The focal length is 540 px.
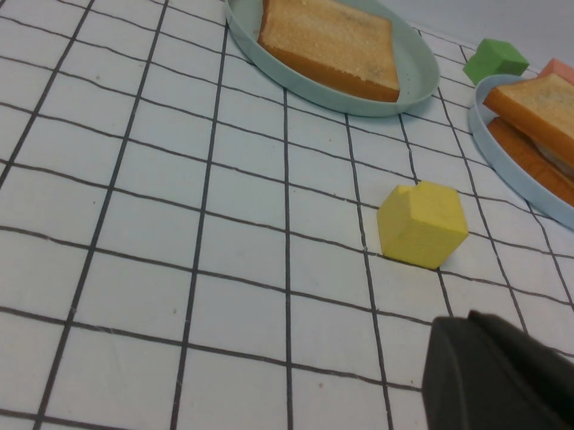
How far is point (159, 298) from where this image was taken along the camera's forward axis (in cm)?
23.5

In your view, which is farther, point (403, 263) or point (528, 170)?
point (528, 170)

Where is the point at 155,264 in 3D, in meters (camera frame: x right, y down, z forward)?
(-0.060, 0.023, 0.245)

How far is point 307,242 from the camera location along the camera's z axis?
0.294 metres

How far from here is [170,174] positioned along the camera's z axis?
0.943 ft

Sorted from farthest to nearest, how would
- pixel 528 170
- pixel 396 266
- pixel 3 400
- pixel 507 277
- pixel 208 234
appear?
1. pixel 528 170
2. pixel 507 277
3. pixel 396 266
4. pixel 208 234
5. pixel 3 400

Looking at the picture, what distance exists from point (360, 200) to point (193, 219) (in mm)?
112

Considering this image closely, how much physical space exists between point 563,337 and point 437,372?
0.252 meters

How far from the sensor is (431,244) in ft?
0.989

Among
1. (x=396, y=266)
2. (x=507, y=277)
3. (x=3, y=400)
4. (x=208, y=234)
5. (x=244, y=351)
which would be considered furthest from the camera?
(x=507, y=277)

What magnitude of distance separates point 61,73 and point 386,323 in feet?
0.750

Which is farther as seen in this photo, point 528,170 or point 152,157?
point 528,170

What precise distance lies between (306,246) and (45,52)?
19.3 centimetres

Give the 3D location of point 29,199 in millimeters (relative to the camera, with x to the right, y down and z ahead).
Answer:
(-118, -7, 242)

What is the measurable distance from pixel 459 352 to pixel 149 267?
0.173 m

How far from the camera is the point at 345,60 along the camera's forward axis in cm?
40.7

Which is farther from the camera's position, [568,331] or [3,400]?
[568,331]

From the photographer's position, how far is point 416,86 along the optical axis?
0.452m

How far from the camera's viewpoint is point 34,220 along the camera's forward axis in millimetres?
236

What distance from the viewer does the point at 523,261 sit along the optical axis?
0.357 m

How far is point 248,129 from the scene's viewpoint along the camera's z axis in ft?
1.115

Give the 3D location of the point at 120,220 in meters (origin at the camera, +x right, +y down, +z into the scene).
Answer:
(-0.080, 0.003, 0.254)

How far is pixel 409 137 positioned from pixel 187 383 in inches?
10.45
